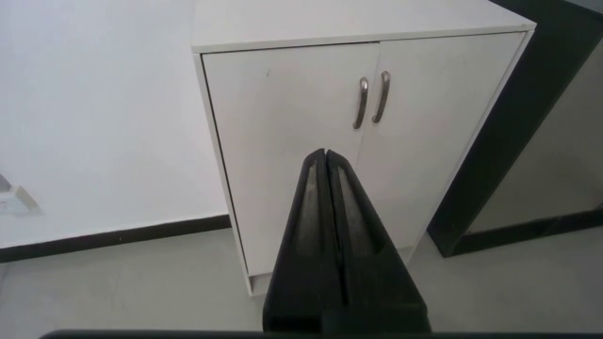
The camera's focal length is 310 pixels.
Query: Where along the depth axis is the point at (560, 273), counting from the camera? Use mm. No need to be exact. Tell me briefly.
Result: The point at (560, 273) sits about 1030 mm away.
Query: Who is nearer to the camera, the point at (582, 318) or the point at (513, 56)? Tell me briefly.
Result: Pretty sure it's the point at (513, 56).
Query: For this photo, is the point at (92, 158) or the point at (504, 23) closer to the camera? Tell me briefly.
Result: The point at (504, 23).
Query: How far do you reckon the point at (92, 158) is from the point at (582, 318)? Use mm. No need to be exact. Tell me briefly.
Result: It's about 1478 mm.
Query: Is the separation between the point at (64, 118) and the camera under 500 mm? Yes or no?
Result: No.
